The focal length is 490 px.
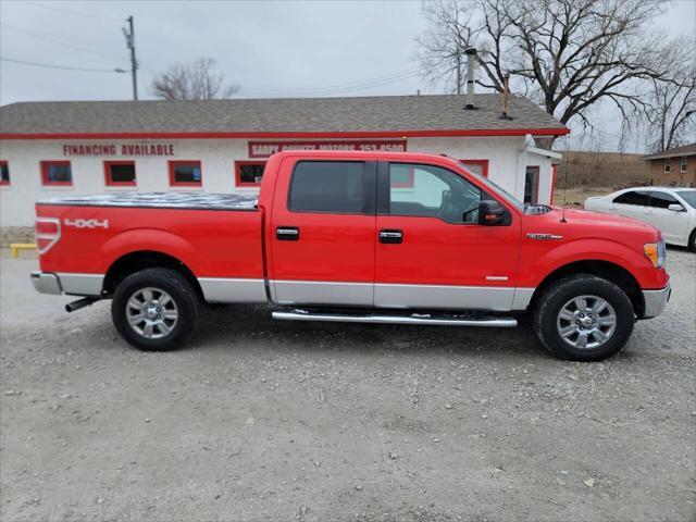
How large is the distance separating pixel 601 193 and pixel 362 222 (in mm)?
15685

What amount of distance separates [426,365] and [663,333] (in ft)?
9.86

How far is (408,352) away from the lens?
16.4 feet

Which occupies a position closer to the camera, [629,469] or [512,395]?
[629,469]

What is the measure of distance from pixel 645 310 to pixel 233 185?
11339mm

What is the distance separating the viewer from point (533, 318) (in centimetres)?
477

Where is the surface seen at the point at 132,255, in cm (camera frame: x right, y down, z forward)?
(-219, -6, 502)

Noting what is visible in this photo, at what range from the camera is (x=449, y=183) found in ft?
15.7

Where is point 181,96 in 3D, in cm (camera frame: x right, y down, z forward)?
(-1789, -1765, 5294)

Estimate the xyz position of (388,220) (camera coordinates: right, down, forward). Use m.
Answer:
(0.39, -0.39, 4.70)

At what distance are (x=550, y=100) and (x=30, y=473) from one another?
3704 cm

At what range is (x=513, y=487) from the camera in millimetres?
2902

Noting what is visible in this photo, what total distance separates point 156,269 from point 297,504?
3.08 meters

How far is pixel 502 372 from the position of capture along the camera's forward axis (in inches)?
178

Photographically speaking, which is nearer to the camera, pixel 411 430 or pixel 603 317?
pixel 411 430

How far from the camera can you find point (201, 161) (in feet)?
46.1

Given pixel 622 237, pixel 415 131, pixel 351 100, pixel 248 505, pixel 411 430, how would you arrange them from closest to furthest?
pixel 248 505 < pixel 411 430 < pixel 622 237 < pixel 415 131 < pixel 351 100

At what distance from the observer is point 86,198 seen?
517 cm

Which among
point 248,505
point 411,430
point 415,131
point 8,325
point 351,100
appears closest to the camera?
point 248,505

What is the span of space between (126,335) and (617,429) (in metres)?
4.45

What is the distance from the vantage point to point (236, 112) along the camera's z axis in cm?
1575

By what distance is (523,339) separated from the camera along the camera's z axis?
536cm
